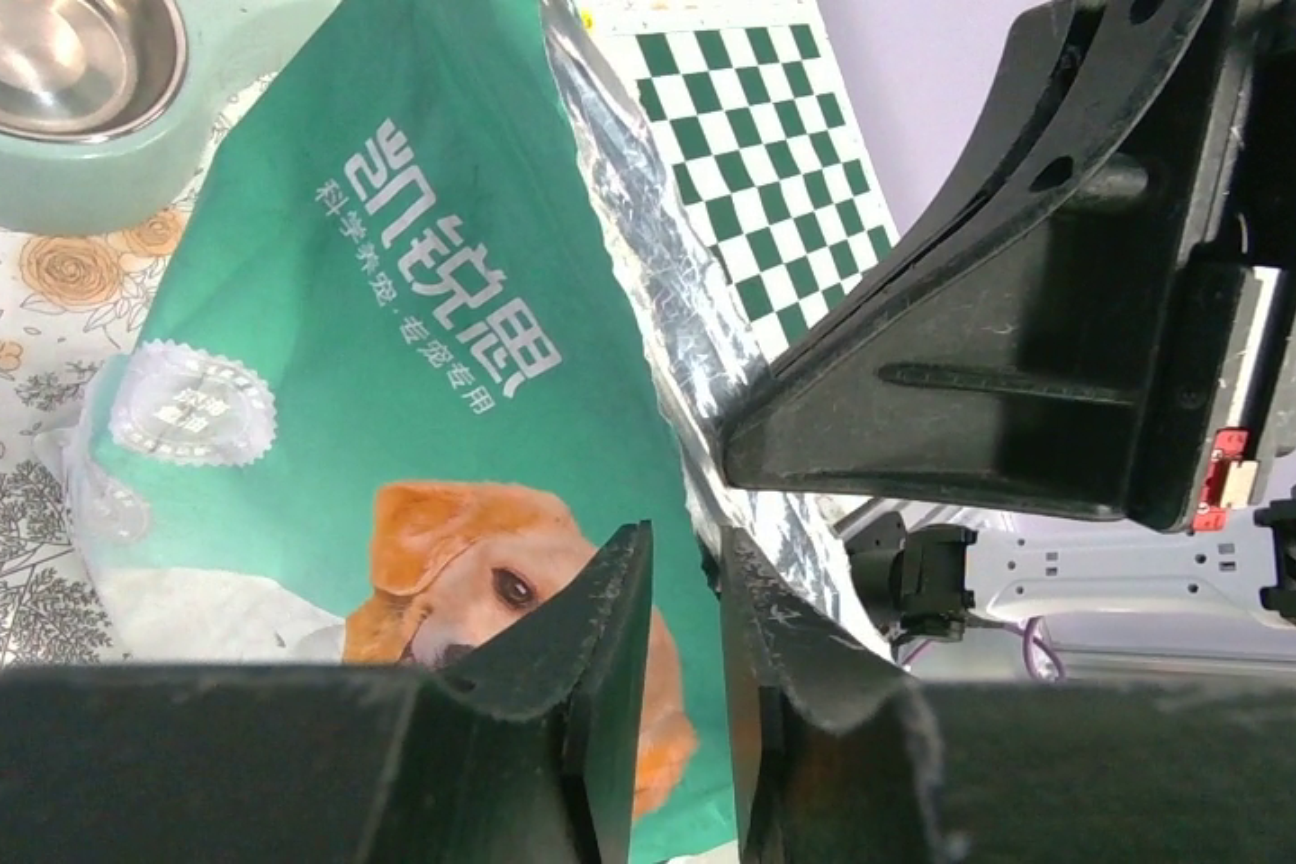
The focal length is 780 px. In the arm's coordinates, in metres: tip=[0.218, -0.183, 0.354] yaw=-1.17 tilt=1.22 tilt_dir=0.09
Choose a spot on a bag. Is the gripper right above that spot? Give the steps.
Bag: at (368, 445)
Where the gripper would land: (559, 553)
Offset right in the image ≈ -0.035 m
Offset up in the image ≈ 0.027 m
Image right, in the arm's axes = (cos(yaw), sin(yaw)) = (cos(-1.17), sin(-1.17)) = (0.390, -0.921)
Image up, in the arm's axes = (-sin(yaw), cos(yaw)) = (0.921, 0.390)
Move = offset right × image right + offset up × image up = -0.035 × (0.390, -0.921) + 0.027 × (0.921, 0.390) = (0.011, 0.043) m
New position = tip + move = (0.218, -0.183) + (0.011, 0.043) = (0.229, -0.140) m
Length of the move = √(0.011² + 0.043²) = 0.044 m
Lined up (within 0.02 m)? 0.044 ≥ 0.02, so no
